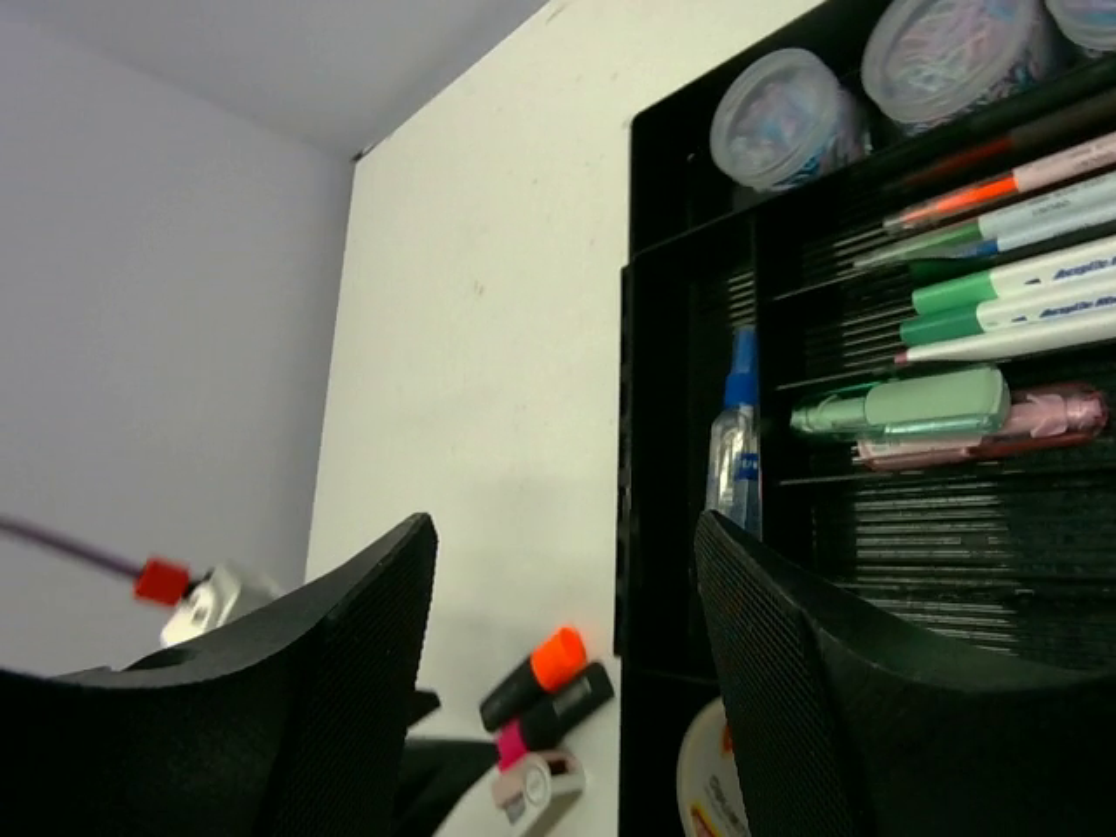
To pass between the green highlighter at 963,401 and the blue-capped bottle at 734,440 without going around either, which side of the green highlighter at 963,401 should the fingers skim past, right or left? left
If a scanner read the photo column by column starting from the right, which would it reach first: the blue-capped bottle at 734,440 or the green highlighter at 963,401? the green highlighter
